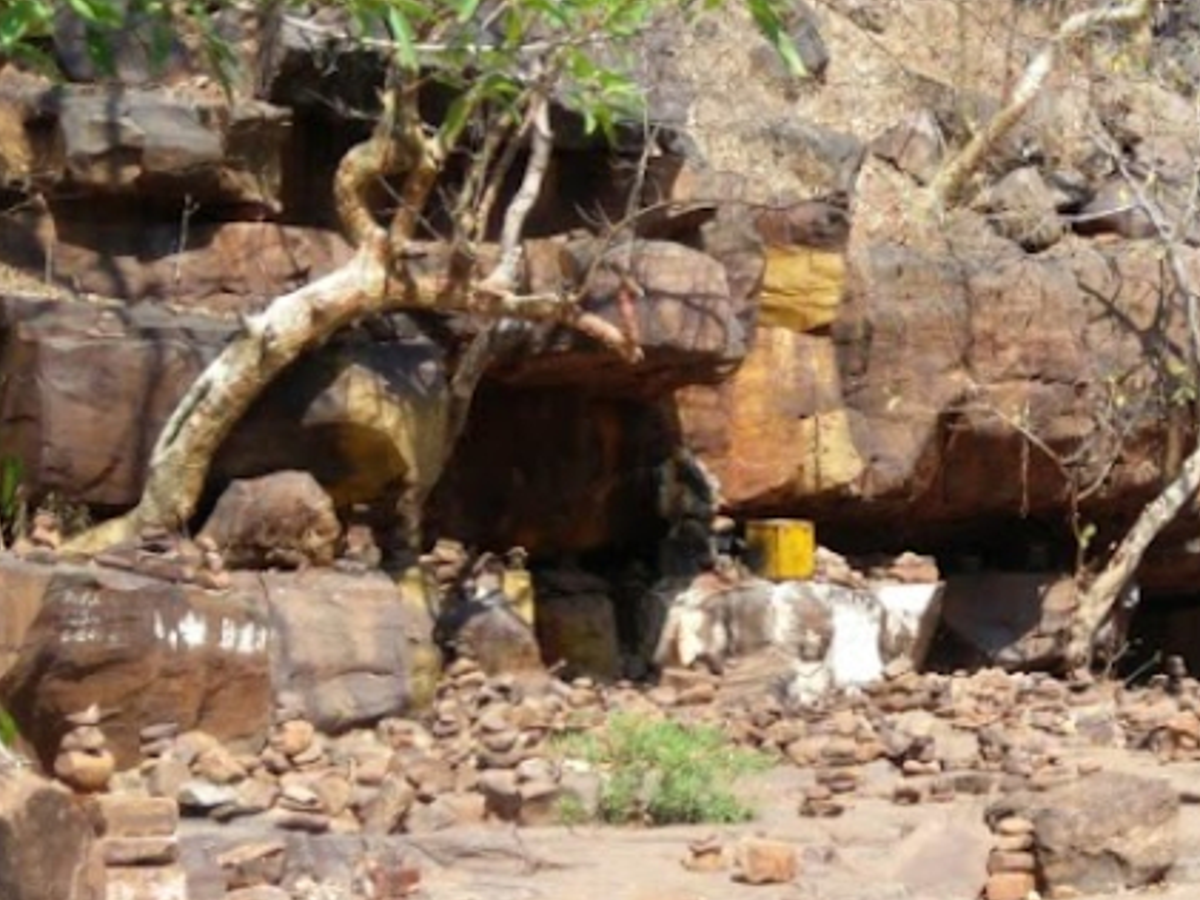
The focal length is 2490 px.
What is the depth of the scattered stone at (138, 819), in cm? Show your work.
Opposite edges: (99, 817), (180, 814)
Actual span: about 26.0 cm
Apparent span = sqrt((180 - 99)^2 + (817 - 814)^2) = 81 px
Depth = focal length * actual span / apparent span = 2490 * 26.0 / 81 = 799.3 cm
